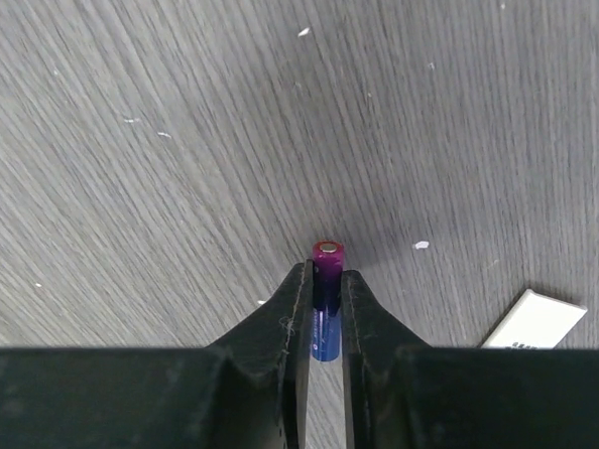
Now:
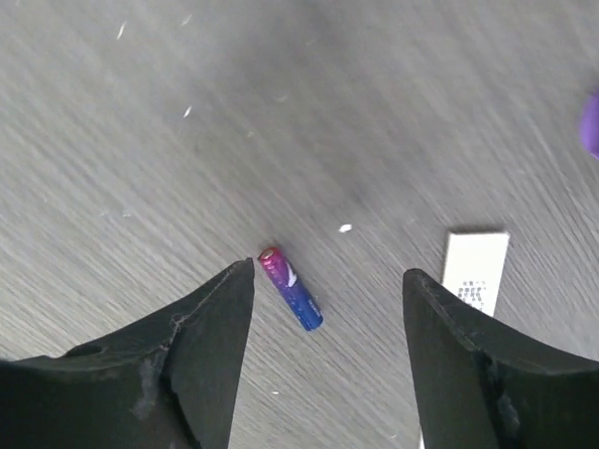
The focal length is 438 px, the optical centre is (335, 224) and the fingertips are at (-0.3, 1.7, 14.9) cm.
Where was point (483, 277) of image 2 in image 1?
[535, 343]
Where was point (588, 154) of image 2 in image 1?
out of view
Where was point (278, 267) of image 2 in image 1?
[332, 265]
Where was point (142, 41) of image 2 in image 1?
out of view
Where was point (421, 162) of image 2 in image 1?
[539, 203]
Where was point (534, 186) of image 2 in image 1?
out of view
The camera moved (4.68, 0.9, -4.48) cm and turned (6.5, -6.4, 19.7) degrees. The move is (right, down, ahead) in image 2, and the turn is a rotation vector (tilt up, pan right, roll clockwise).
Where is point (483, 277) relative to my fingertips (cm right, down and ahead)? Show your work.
In image 1: (535, 343)
Lens distortion: small
Without the rotation = (535, 343) rotated by (-6.5, 6.4, -19.7) degrees = (645, 315)
Parallax in x = 645 - 483 = 162 px
Pixels from centre = 645 - 335 = 310 px
Depth = (focal length · move right - pixels from centre · move ahead) / parallax = (438 · 4.68 - 310 · (-4.48)) / 162 = (2049.84 - (-1388.8)) / 162 = 3438.64 / 162 = 21.2 cm
Right of the camera = (x - centre x) · depth / focal length = (483 - 335) · 21.2 / 438 = 7.2 cm
Down from the camera = (y - centre y) · depth / focal length = (277 - 224) · 21.2 / 438 = 2.6 cm
From the fingertips = (right, down, depth) - fingertips = (7.2, 2.6, 21.2) - (-0.3, 1.7, 14.9) = (7.5, 0.9, 6.3) cm
Is that point where the fingertips would close? no
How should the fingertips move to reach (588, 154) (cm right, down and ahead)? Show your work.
In image 1: out of view, so can't triangulate
Depth by eye ≈ 19.8 cm
Right of the camera ≈ 11.6 cm
Down from the camera ≈ -3.2 cm
From the fingertips = (right, down, depth) - fingertips = (11.6, -3.2, 19.8) - (-0.3, 1.7, 14.9) = (11.9, -4.9, 4.9) cm
Is that point where the fingertips would close? no
